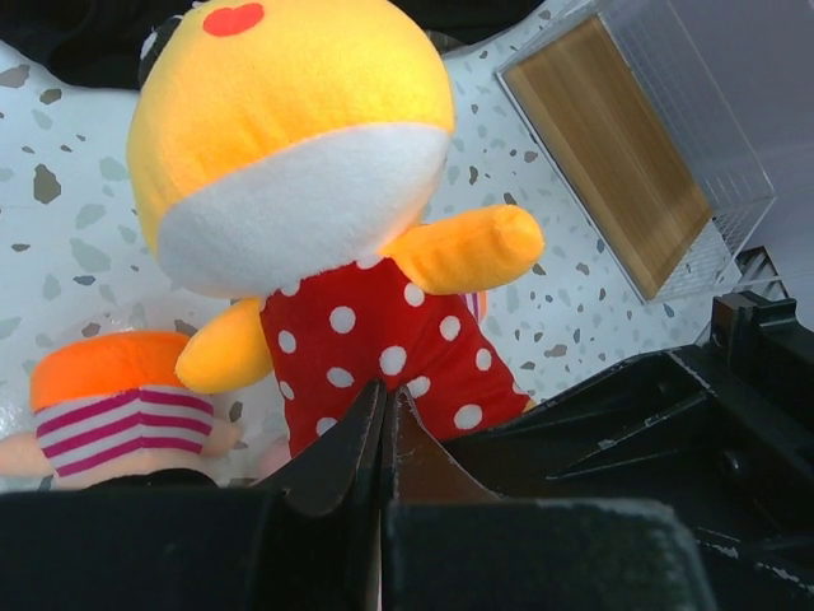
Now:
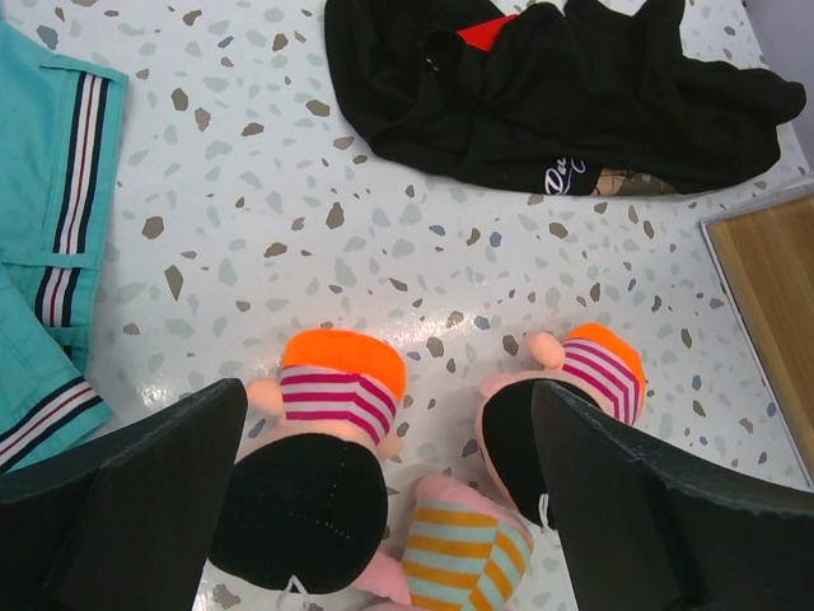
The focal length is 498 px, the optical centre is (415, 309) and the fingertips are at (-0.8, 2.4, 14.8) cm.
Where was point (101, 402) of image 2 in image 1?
out of view
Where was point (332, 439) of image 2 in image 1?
[128, 480]
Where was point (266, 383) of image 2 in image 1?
[17, 441]
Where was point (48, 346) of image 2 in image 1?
out of view
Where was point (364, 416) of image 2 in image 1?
[164, 433]
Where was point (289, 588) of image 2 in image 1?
out of view
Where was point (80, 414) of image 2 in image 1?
out of view
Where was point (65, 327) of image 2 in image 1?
out of view
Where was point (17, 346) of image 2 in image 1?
out of view
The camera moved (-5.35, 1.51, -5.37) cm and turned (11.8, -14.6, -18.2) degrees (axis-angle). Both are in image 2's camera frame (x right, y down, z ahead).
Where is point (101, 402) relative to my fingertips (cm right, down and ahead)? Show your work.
Match in image 1: out of view, so can't triangulate
Estimated depth ≈ 27.6 cm
Right of the camera ≈ -17.7 cm
Down from the camera ≈ 5.2 cm
Offset = (right, down, depth) − fingertips = (-17.7, 5.2, 27.6) − (-0.8, 2.4, 14.8) = (-16.9, 2.8, 12.8) cm
Would the fingertips close on that exact spot? no
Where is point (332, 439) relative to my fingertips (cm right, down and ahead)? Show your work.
Match in image 1: (128, 480)
Lens distortion: small
Without the rotation = (128, 480) rotated by (-11.8, 14.6, 18.2) degrees = (212, 496)
Parallax in x = 212 − 332 = -120 px
Pixels from centre = 212 − 415 = -203 px
Depth = (focal length × move right − pixels from centre × move ahead) / parallax = (498 × (-5.35) − (-203) × (-5.37)) / (-120) = (-2664.3 − 1090.11) / (-120) = -3754.41 / (-120) = 31.3 cm
Right of the camera = (x − centre x) × depth / focal length = (332 − 415) × 31.3 / 498 = -5.2 cm
Down from the camera = (y − centre y) × depth / focal length = (439 − 309) × 31.3 / 498 = 8.2 cm
Offset = (right, down, depth) − fingertips = (-5.2, 8.2, 31.3) − (-0.8, 2.4, 14.8) = (-4.4, 5.8, 16.5) cm
Would the fingertips close on that exact spot? no
